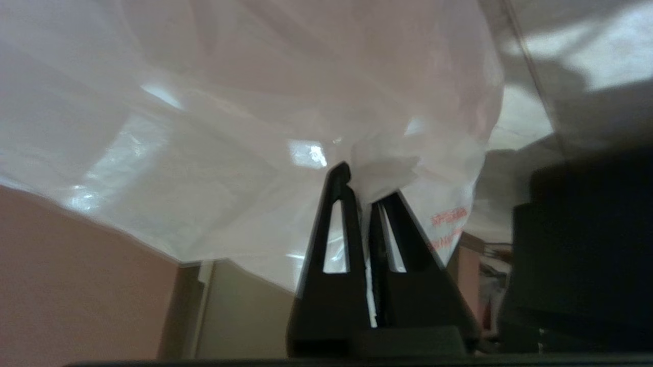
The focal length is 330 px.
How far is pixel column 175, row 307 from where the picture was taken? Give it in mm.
Roughly 342 millimeters.
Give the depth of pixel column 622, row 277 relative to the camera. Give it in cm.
Roughly 25 centimeters.
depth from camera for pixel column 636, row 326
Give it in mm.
Roughly 231 millimeters.
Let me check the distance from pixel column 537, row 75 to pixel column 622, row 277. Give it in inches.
Roughly 7 inches.
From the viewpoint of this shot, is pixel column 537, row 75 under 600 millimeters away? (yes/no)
Yes.
